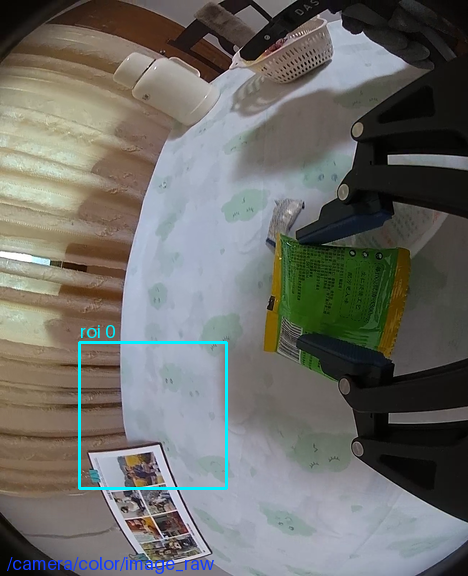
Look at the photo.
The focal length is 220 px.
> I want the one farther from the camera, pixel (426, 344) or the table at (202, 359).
the table at (202, 359)
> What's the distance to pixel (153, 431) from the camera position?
32 cm
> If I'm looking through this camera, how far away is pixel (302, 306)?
12 cm
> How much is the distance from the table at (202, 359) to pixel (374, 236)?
23 cm
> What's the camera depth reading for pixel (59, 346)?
57 cm
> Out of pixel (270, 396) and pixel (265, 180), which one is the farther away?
pixel (265, 180)
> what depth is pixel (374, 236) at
13 cm
